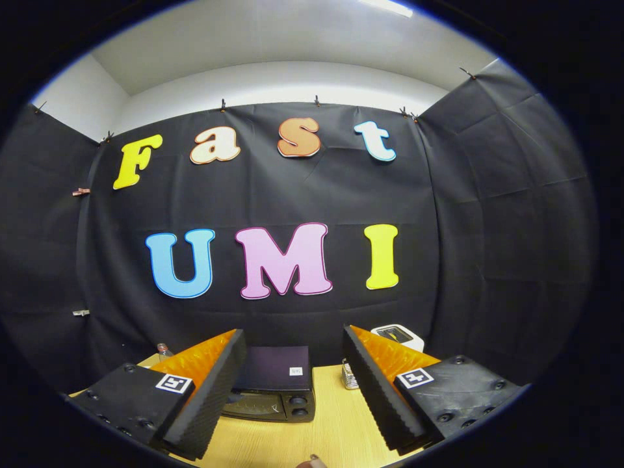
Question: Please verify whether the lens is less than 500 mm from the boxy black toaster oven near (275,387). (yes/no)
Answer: yes

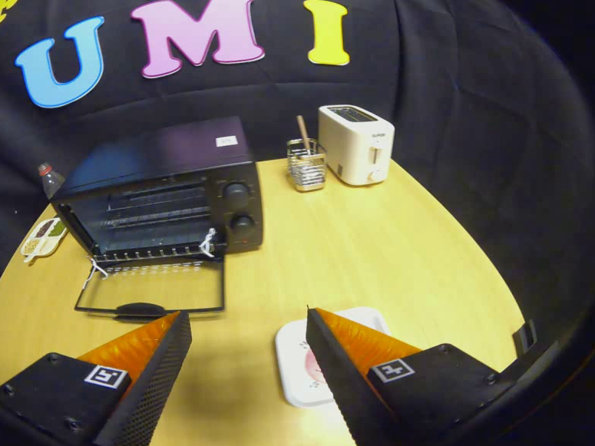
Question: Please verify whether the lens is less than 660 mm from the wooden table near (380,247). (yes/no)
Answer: yes

